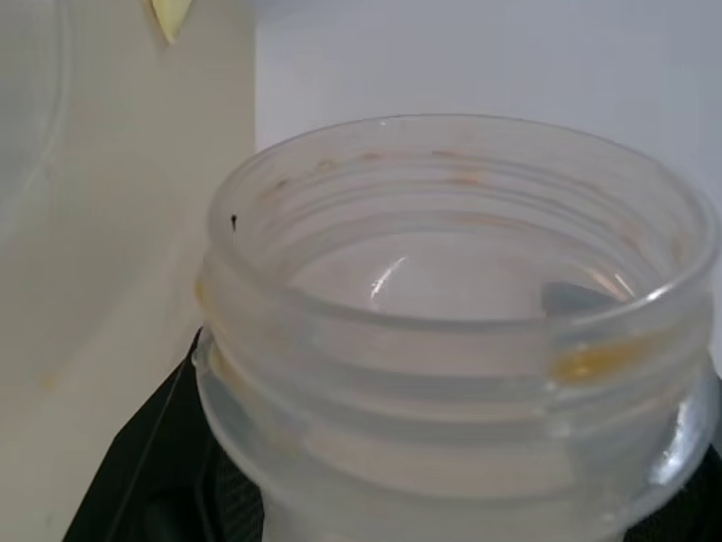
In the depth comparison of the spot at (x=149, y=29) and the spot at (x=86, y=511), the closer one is the spot at (x=86, y=511).
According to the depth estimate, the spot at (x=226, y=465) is 3 inches from the camera.
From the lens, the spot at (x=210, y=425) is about 3 inches away.
